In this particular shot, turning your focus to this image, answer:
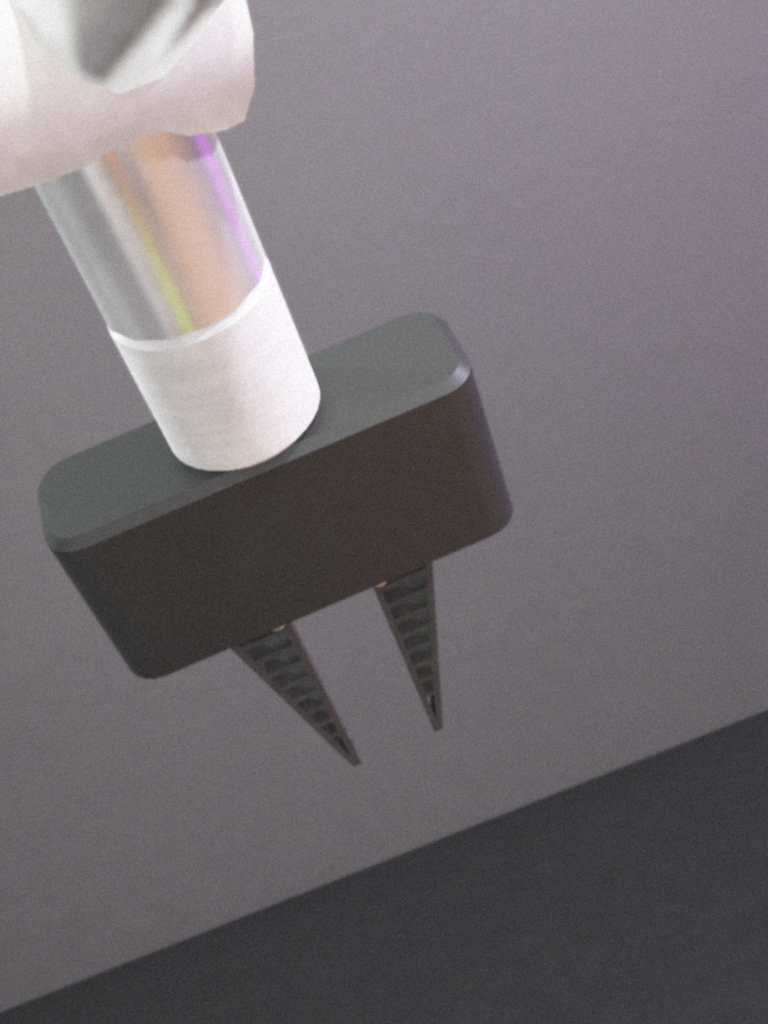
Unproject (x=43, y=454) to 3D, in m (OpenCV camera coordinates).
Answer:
(-0.548, -0.093, 2.170)

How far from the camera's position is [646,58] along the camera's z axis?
88.51 inches

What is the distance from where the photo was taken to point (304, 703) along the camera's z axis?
1.519 ft

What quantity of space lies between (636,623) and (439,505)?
2.09 m

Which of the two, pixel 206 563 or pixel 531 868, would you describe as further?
pixel 531 868

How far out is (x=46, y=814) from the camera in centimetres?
227.6

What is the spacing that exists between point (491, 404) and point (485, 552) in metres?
0.26

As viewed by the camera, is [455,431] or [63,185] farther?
[455,431]

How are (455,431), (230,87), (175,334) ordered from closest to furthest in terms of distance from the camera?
(230,87) → (175,334) → (455,431)

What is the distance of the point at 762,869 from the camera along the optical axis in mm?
2025

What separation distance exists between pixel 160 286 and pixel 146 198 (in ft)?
0.08

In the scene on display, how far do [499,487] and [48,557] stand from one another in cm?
189.2

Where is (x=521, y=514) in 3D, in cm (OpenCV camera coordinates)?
(24.0, 0.4, 234.8)

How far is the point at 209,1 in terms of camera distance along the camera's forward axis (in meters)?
0.26

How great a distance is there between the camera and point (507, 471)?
7.641 ft

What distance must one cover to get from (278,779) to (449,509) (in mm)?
2015

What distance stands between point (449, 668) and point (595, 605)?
11.25 inches

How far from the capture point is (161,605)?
38.8cm

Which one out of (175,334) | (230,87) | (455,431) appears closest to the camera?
(230,87)

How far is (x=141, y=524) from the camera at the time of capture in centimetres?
36.7

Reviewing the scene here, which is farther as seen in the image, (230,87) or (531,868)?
(531,868)

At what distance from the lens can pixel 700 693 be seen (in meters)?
2.48

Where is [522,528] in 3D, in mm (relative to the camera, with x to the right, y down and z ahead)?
(242, 29, 2353)
